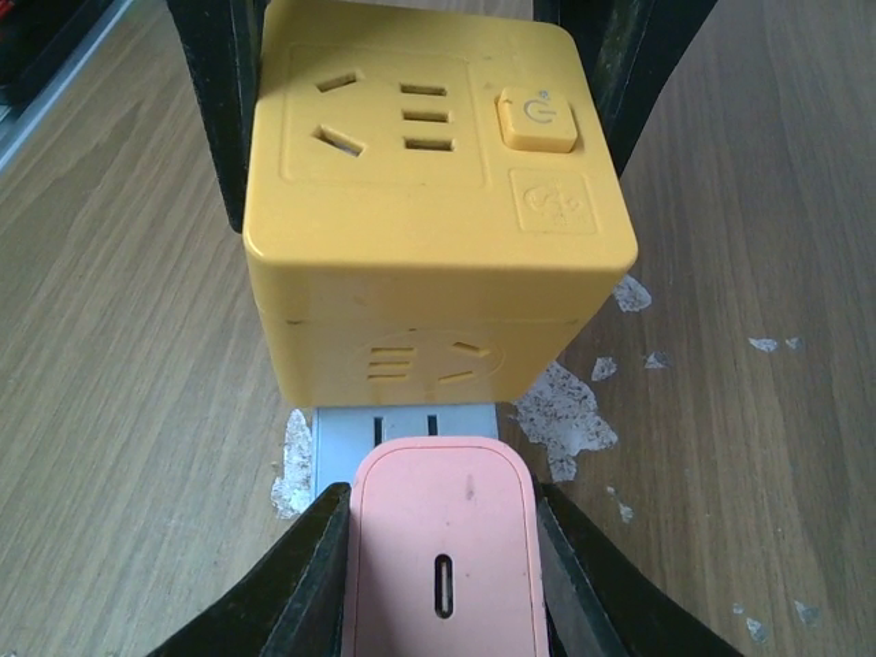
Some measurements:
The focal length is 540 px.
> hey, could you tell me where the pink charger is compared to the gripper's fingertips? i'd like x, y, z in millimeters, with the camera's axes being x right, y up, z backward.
(0, 0, 19)
